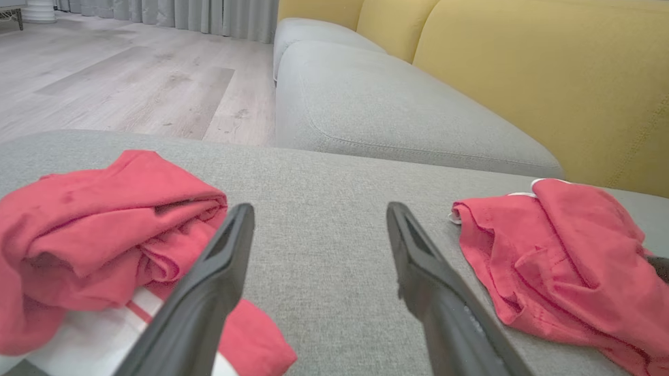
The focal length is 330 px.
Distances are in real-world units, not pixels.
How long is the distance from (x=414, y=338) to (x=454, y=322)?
5.32 inches

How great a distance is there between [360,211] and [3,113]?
4.727 feet

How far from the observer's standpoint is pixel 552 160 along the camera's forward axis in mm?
698

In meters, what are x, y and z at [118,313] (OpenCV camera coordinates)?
(-0.101, 0.059, 0.148)

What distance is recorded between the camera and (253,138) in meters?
1.291

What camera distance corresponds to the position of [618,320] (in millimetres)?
190

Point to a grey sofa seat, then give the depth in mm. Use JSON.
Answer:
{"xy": [388, 107], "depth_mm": 681}

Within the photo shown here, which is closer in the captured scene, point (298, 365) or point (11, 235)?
point (11, 235)

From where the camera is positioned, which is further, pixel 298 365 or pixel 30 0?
pixel 30 0

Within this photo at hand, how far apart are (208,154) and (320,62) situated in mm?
758

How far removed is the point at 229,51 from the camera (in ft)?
8.614

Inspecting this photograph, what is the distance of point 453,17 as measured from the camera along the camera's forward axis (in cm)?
128.6

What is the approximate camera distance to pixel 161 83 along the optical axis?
1.659 metres

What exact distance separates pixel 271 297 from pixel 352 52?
4.006 feet

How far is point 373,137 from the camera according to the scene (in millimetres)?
588

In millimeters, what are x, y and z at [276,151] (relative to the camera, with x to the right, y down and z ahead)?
(-69, -43, 395)

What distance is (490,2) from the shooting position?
1.108 metres

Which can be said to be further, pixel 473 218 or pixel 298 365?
pixel 473 218
